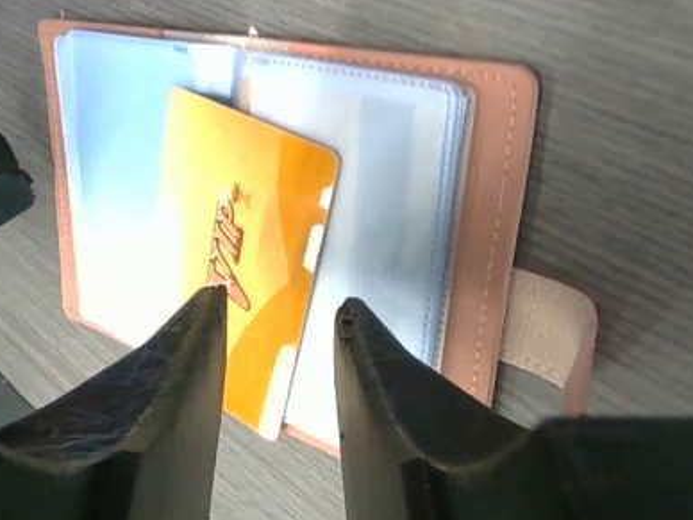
From the lens, the spot at pixel (509, 117) is about fourteen centimetres away.
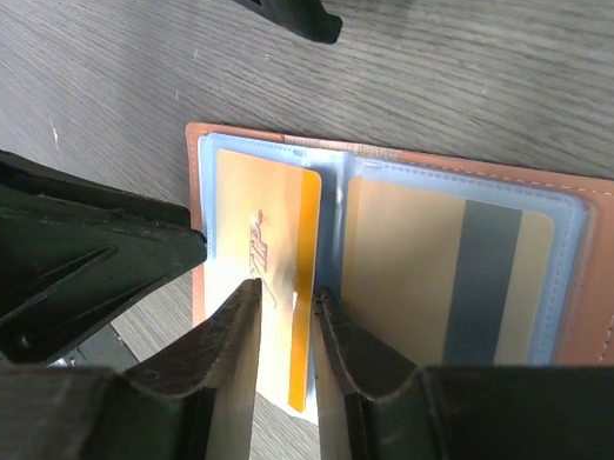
From the lens, the spot at pixel (325, 195) is about fourteen centimetres away.
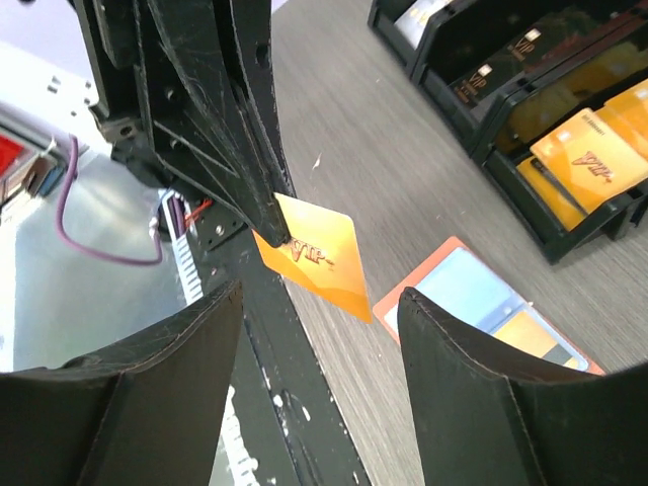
From the lens, the spot at pixel (264, 366) is about forty-one centimetres away.
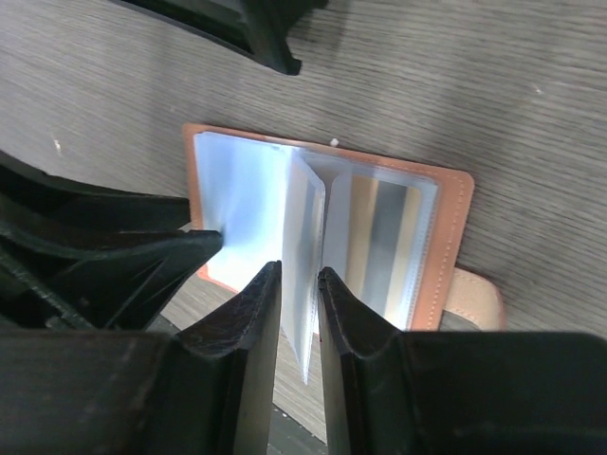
From the lens, the spot at pixel (432, 289) is about sixteen centimetres away.
